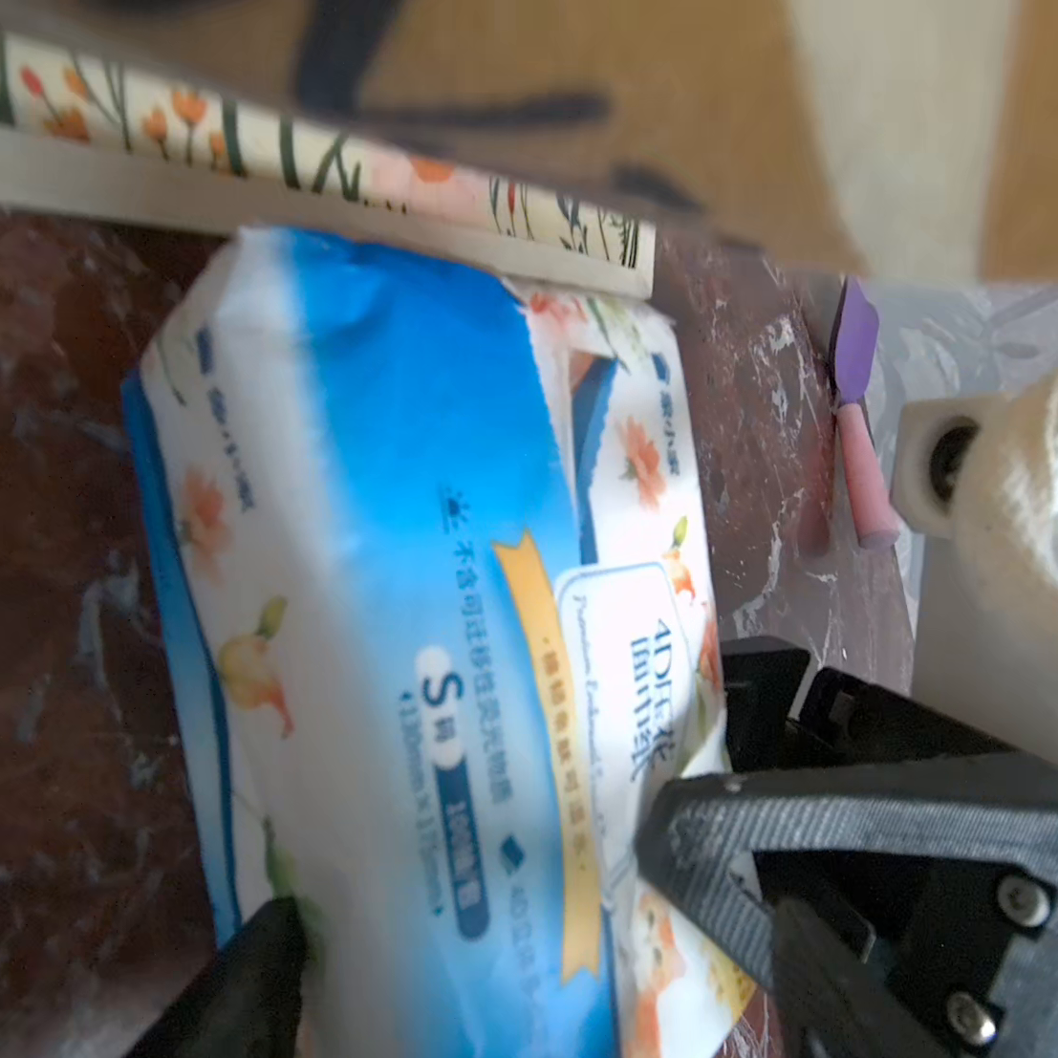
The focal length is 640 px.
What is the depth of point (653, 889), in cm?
10.1
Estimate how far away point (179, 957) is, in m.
0.112
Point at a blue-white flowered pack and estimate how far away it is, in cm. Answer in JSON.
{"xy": [417, 440], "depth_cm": 8.0}
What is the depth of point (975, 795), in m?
0.108
